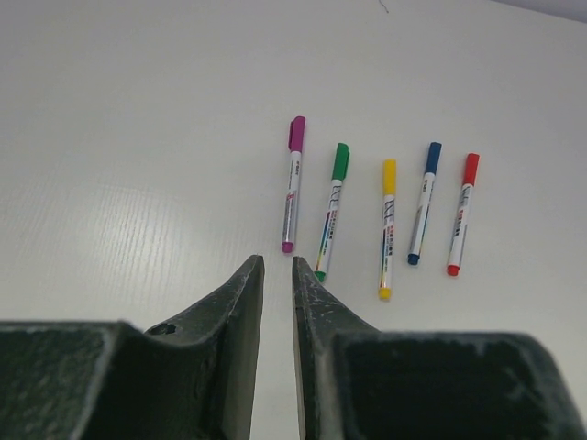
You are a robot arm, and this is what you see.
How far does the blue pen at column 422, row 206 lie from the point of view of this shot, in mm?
350 millimetres

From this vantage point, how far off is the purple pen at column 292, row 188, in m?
0.331 metres

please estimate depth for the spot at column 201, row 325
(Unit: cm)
7.8 centimetres

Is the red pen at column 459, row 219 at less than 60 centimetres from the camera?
Yes

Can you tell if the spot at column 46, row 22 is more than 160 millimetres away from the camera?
Yes

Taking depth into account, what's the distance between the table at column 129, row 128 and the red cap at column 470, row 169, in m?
0.343 metres

